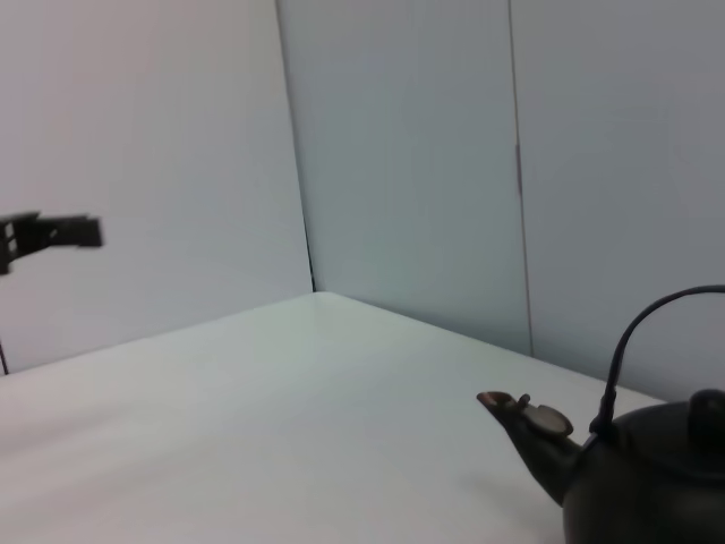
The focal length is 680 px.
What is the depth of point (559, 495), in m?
0.344
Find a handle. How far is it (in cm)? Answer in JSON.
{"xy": [600, 425], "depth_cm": 33.3}
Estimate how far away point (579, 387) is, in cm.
58.7
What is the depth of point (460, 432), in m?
0.531
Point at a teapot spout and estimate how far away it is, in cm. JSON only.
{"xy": [537, 435], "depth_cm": 35.0}
